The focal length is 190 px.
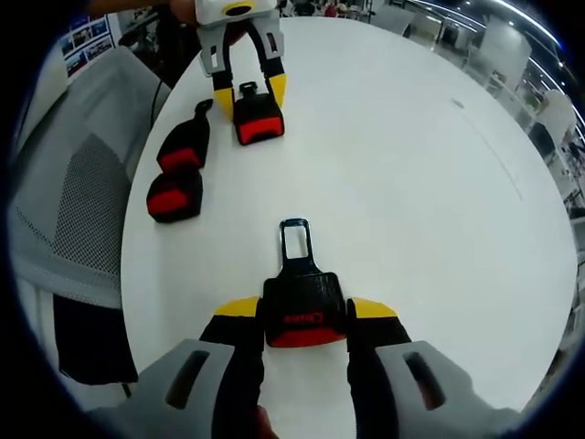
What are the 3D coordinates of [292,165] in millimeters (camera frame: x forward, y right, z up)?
(191, -5, 56)

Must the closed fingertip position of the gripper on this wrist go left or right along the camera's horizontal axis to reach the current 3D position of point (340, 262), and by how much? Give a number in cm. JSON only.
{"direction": "right", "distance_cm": 2.9}

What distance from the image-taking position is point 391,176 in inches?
7.36

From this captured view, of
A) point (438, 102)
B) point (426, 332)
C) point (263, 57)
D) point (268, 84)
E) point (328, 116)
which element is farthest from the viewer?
point (438, 102)

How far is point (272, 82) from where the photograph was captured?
184 millimetres

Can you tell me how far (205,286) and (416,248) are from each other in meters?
0.183

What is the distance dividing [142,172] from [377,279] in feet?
0.984

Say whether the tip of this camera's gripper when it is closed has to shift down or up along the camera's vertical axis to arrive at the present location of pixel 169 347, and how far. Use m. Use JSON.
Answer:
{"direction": "down", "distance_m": 0.043}

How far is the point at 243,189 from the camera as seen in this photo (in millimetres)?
177

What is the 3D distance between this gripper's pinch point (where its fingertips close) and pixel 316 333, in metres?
0.026

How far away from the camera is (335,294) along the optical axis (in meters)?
0.117

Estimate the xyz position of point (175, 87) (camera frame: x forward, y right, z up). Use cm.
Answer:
(30.0, -28.1, 30.7)

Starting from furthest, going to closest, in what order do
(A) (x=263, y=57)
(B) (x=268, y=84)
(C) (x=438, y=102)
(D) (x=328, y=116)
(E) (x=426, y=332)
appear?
(C) (x=438, y=102) > (D) (x=328, y=116) > (B) (x=268, y=84) > (A) (x=263, y=57) > (E) (x=426, y=332)

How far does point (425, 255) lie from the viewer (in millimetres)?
148

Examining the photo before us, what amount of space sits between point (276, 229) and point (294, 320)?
0.254 feet

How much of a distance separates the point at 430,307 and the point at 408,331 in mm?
31

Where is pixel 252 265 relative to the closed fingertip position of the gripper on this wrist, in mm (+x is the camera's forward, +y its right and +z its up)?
(19, -39, 27)

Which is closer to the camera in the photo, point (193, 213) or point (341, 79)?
point (193, 213)

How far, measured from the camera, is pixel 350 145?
0.672 ft

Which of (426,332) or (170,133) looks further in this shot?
(170,133)

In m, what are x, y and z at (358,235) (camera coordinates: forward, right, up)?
(0.157, 0.051, -0.012)

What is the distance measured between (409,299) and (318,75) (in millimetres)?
370

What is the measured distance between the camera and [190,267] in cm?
14.2

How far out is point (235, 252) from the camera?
0.149m

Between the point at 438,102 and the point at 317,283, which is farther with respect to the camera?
the point at 438,102

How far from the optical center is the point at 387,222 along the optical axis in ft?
0.533

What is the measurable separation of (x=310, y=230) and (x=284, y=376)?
11.8 cm
